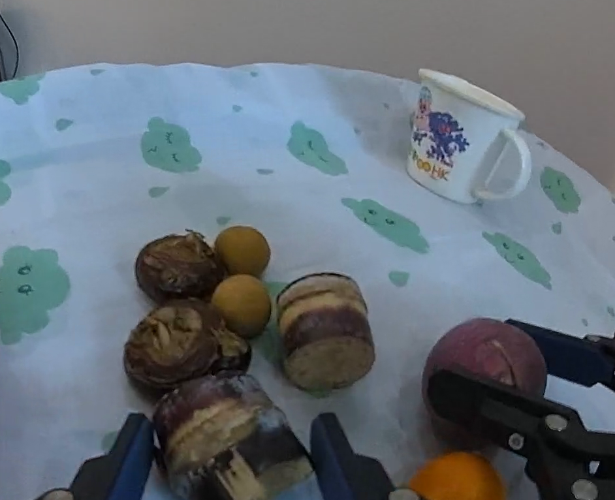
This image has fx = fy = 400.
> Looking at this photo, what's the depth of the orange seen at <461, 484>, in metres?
about 0.097 metres
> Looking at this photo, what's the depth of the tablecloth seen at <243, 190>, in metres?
about 0.264 metres
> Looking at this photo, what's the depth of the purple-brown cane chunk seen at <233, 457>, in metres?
about 0.087 metres
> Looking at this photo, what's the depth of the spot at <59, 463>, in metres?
about 0.099 metres
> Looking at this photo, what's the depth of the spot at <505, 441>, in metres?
about 0.098 metres
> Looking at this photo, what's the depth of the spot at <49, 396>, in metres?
about 0.117 metres
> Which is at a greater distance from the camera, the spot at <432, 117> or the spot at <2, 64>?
the spot at <2, 64>
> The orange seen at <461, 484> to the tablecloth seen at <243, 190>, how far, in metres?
about 0.217 metres
